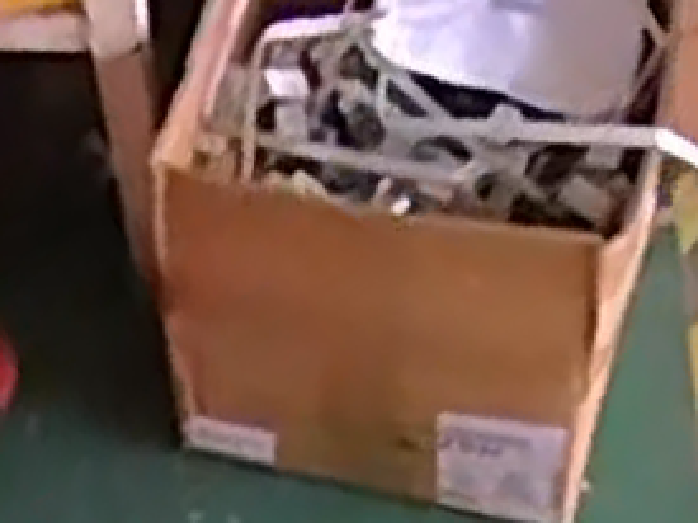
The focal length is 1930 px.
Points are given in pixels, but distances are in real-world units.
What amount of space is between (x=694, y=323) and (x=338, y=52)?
445 millimetres

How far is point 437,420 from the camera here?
144.7 centimetres

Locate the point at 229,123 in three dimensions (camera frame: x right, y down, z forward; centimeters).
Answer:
(-9.0, -10.4, 144.4)

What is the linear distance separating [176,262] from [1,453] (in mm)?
300

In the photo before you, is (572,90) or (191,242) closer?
(191,242)

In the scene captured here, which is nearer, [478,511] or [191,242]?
[191,242]

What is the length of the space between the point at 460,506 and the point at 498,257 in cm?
28.9

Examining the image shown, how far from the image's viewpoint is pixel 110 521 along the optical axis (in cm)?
154.3

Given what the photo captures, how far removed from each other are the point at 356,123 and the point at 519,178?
0.134 metres

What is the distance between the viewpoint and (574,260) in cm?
129.5

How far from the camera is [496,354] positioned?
4.466 ft

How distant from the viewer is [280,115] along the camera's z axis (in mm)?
1455

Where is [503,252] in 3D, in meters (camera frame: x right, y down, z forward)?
(0.104, -0.006, 1.297)

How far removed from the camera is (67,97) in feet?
5.185

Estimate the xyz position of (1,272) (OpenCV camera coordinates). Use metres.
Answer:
(-0.287, 0.009, 1.587)

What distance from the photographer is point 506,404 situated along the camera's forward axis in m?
1.415

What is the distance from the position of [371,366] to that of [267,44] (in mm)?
267

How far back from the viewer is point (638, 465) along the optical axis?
1581 mm

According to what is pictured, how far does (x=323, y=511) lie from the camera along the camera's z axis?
154.4cm

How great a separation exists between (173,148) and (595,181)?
1.037ft
